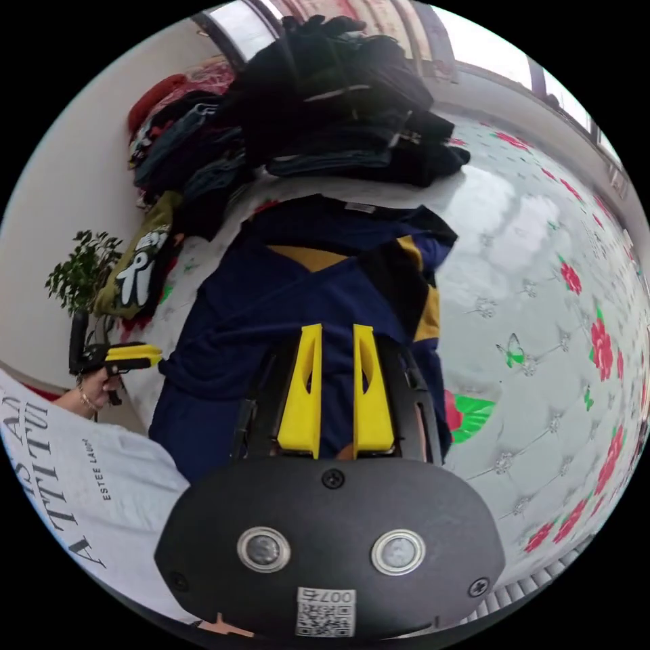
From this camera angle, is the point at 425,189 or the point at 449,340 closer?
the point at 449,340

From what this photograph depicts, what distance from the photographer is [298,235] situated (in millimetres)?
360

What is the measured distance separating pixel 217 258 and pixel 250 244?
0.416 ft

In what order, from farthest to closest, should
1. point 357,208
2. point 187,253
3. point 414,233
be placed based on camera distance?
point 187,253 > point 357,208 > point 414,233

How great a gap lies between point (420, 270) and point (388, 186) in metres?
0.266

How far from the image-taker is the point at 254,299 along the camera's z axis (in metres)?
0.334

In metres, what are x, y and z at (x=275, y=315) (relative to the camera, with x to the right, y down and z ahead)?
(-0.083, -0.024, 0.304)

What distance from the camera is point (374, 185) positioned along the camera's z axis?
0.369 metres

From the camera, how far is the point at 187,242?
0.525 m

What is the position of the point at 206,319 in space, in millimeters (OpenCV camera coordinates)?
(-251, -22, 353)

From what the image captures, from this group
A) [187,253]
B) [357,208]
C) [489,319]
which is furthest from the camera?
[187,253]

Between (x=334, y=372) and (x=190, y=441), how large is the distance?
0.323 m

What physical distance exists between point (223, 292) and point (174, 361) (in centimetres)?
18.7

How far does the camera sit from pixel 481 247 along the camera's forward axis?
25.4cm

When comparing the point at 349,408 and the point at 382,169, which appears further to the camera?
the point at 382,169

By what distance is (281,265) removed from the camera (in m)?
0.341

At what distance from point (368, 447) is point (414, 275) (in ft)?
0.851

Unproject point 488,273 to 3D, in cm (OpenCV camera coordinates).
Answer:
(27.2, -9.6, 23.9)

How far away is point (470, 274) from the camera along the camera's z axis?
0.248 metres

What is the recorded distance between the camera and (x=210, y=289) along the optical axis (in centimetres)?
36.9

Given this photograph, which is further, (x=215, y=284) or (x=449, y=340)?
(x=215, y=284)

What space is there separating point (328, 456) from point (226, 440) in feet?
0.587

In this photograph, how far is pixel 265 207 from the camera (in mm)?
448
